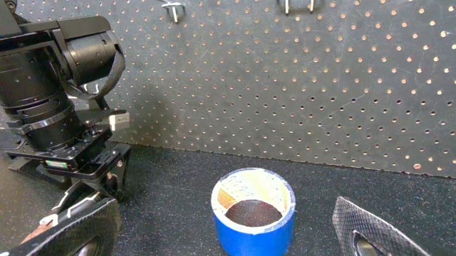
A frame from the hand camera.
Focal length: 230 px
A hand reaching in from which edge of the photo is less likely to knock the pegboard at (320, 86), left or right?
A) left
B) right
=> A)
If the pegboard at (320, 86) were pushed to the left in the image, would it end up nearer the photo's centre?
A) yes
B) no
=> A)
